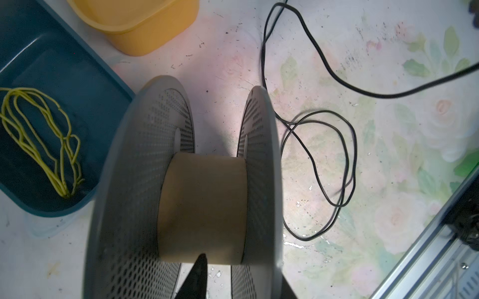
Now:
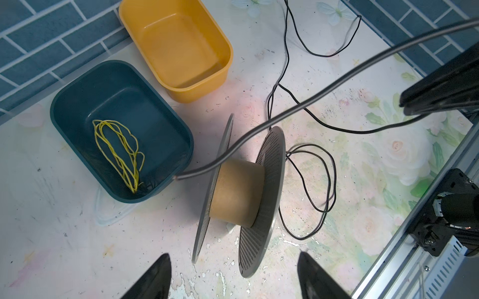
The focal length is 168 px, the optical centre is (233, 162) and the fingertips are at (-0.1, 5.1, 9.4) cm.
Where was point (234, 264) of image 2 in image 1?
[220, 275]
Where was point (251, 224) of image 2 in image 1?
[240, 258]
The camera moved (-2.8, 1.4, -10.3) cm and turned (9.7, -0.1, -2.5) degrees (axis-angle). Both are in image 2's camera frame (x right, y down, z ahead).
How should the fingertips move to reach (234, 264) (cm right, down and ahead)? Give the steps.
Same point in image 1: (220, 275)
Lens distortion: small
With the camera's turn undone = (220, 275) rotated by (-9.7, 0.1, 2.5) degrees = (212, 321)
Shift in y = 321 - 264 = 57 px
Pixels from centre = 321 - 162 = 159 px
Depth = (focal length * move down - pixels from centre * move ahead) / shift = (168 * 1.4 - 159 * (-10.3)) / 57 = (235.2 - (-1637.7)) / 57 = 1872.9 / 57 = 32.9 cm
Right of the camera ~ 0.3 cm
Down from the camera ~ 18.4 cm
Offset = (right, down, depth) - fingertips = (0.3, 18.4, 32.9) - (-0.1, 5.1, 9.4) = (0.4, 13.3, 23.5) cm
Between the fingers? no
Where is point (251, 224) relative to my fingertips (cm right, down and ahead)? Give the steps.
Same point in image 1: (240, 258)
Lens distortion: small
With the camera's turn undone = (240, 258) rotated by (-9.7, 0.1, 2.5) degrees = (236, 300)
Shift in y = 300 - 224 = 76 px
Pixels from centre = 300 - 162 = 138 px
Depth = (focal length * move down - pixels from centre * move ahead) / shift = (168 * 1.4 - 138 * (-10.3)) / 76 = (235.2 - (-1421.4)) / 76 = 1656.6 / 76 = 21.8 cm
Right of the camera ~ 2.4 cm
Down from the camera ~ 7.4 cm
Offset = (right, down, depth) - fingertips = (2.4, 7.4, 21.8) - (-0.1, 5.1, 9.4) = (2.5, 2.3, 12.4) cm
Between the fingers? no
